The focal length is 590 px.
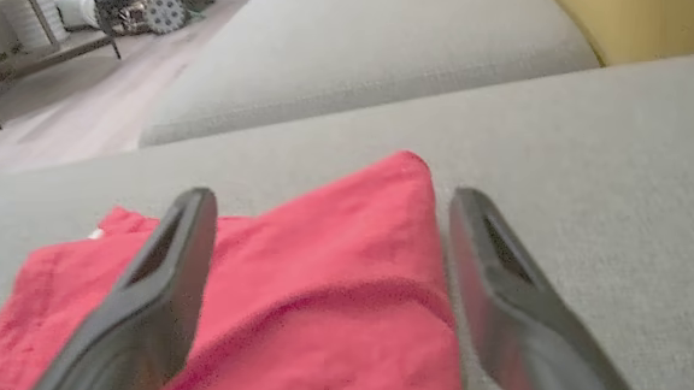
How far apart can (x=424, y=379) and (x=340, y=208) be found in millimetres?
87

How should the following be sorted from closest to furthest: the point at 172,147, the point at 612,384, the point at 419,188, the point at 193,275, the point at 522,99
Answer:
the point at 612,384 → the point at 193,275 → the point at 419,188 → the point at 522,99 → the point at 172,147

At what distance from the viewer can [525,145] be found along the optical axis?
1.186ft

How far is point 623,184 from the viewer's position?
307mm

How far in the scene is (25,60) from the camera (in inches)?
110.31

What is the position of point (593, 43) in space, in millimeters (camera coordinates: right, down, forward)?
(288, -177, 693)

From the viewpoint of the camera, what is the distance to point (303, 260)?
245 mm

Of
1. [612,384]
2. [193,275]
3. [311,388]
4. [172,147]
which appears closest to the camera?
[612,384]

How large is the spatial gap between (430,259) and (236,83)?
0.534 meters

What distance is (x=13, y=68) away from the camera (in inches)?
102.03

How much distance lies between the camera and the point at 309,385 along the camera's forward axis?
0.209 m

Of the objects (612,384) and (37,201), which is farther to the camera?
(37,201)

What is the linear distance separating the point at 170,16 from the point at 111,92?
86.9 centimetres

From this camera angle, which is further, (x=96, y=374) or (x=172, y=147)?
(x=172, y=147)

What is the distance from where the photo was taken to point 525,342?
79 mm

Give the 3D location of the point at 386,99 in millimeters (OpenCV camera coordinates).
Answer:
(44, -108, 664)

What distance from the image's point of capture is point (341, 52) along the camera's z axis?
0.713 metres

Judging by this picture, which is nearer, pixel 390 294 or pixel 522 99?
pixel 390 294

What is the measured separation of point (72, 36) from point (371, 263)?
11.830 feet

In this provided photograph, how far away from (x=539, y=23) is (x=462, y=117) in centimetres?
34.2

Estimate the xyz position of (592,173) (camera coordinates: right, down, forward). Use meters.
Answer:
(0.131, -0.012, 0.321)

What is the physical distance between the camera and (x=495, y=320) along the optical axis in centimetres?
8.5

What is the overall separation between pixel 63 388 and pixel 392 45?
0.667 metres
